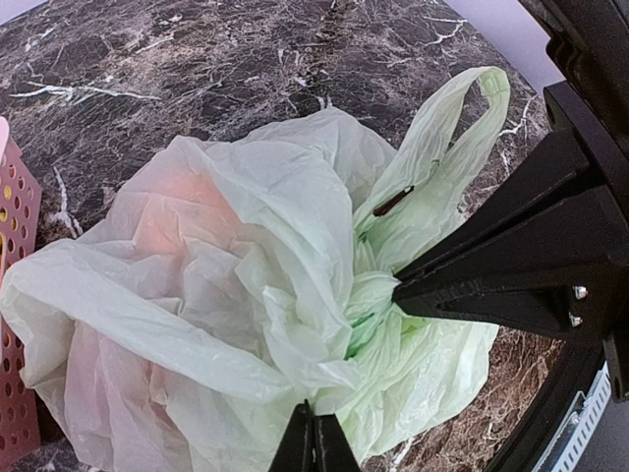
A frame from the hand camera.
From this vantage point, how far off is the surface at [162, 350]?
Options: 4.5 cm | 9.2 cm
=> 9.2 cm
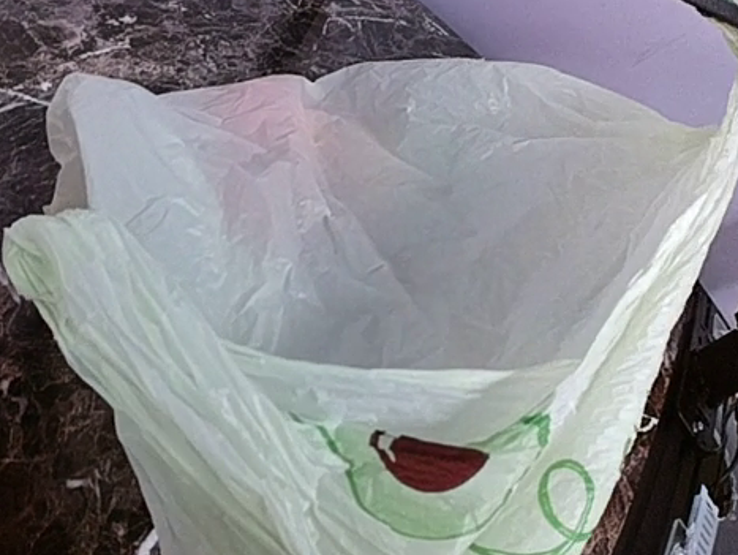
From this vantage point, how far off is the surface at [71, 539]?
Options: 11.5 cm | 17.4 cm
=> 17.4 cm
